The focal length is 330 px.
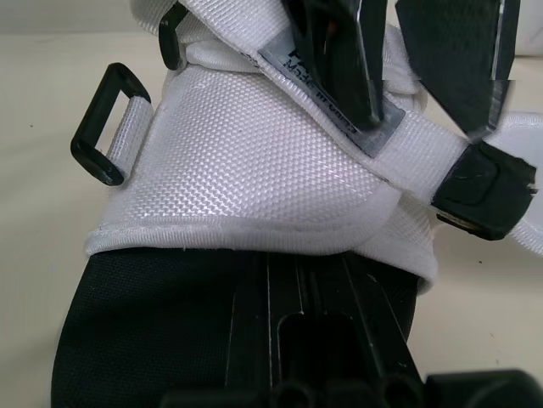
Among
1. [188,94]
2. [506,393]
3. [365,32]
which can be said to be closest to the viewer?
[506,393]

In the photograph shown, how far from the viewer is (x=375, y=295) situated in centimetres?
6.5

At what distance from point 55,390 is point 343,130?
0.09m

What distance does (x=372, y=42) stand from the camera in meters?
0.07

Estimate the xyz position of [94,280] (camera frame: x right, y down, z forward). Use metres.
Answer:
(-0.045, 0.019, 0.084)

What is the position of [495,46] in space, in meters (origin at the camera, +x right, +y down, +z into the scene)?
(0.044, -0.031, 0.064)

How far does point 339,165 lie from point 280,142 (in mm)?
16

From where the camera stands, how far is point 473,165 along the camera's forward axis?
2.90 inches

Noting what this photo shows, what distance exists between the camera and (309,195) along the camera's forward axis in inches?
2.80

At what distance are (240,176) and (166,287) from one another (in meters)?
0.03

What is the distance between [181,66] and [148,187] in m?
0.04

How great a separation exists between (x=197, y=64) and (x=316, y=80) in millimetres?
42

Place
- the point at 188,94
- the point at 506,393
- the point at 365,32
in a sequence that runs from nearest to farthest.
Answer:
the point at 506,393, the point at 365,32, the point at 188,94

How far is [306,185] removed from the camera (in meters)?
0.07

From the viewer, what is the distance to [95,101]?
0.377ft

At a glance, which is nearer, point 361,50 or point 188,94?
point 361,50

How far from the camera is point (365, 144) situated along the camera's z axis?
0.250ft

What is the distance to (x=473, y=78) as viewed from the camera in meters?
0.07

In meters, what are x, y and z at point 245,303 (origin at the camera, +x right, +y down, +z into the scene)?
(-0.005, 0.018, 0.063)

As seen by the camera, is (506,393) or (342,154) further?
(342,154)

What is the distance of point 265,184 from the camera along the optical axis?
74mm

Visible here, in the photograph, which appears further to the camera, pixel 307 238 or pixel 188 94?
pixel 188 94
